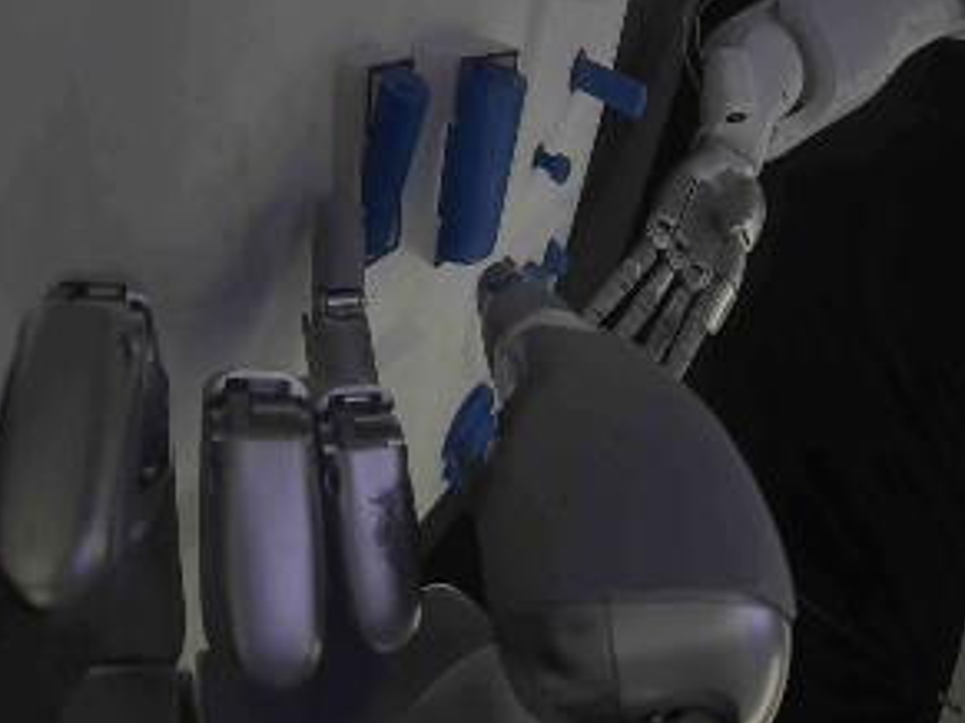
<question>To pick up the blue block at column 482, row 144, how wide is it across, in meters?</question>
<answer>Approx. 0.025 meters</answer>
<question>Camera-to-blue block at column 482, row 144 range, in meters?</question>
<answer>Approx. 0.151 meters</answer>
